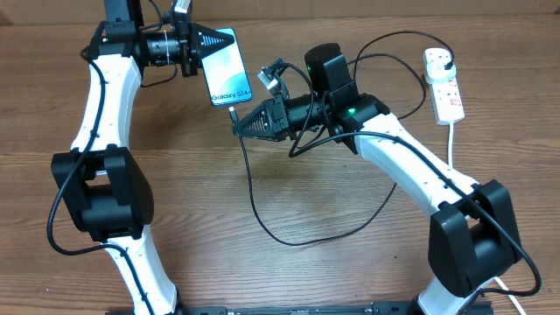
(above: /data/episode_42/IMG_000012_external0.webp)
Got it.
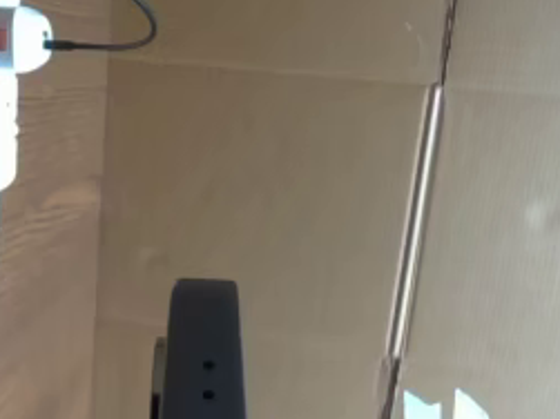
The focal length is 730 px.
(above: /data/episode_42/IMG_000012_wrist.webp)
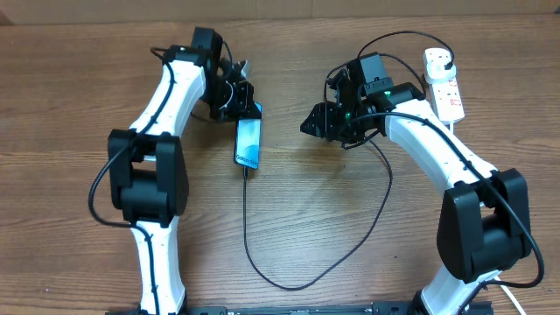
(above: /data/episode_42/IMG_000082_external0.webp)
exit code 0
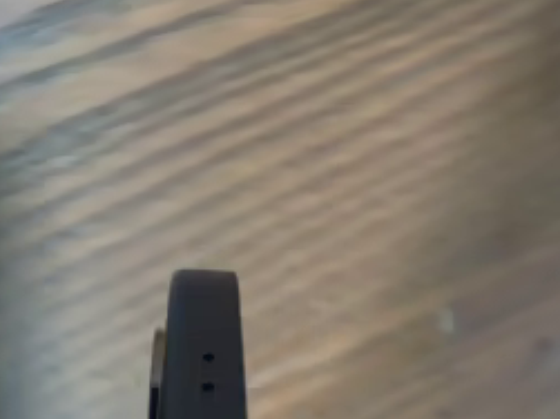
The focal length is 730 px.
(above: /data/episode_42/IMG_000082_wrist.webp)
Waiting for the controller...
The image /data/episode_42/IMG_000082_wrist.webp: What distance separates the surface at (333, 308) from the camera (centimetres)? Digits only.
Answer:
21
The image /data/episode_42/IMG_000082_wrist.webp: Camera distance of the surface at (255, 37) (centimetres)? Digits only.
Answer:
16
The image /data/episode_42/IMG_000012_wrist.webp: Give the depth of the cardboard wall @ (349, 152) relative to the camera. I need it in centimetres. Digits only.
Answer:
100
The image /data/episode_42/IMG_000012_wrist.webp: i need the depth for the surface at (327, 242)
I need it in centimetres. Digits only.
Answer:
102
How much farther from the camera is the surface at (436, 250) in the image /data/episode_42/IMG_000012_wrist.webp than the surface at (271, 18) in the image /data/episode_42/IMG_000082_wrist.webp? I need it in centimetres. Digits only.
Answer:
86
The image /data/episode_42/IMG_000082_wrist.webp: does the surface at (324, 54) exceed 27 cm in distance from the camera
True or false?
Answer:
false
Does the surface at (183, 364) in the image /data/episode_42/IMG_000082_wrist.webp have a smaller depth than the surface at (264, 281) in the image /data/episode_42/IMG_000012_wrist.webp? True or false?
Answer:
true
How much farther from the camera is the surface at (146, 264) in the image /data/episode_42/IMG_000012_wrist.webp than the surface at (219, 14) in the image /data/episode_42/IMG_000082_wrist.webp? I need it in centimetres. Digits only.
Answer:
89
